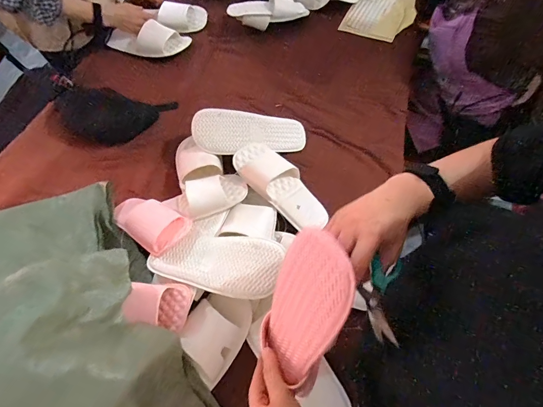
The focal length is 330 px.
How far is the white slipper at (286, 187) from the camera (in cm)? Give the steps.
Opposite edges: (240, 148), (324, 226)
Physical span parallel to the image plane ~ 25.6 cm
Span in the image = sqrt((324 - 240)**2 + (226 - 148)**2) = 115 px
Depth = focal length * physical span / span in the image = 330 * 25.6 / 115 = 73.5 cm
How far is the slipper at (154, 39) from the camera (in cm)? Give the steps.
Opposite edges: (113, 32), (188, 47)
Physical span parallel to the image plane ~ 23.4 cm
Span in the image = sqrt((188 - 113)**2 + (47 - 32)**2) = 76 px
Depth = focal length * physical span / span in the image = 330 * 23.4 / 76 = 101.6 cm
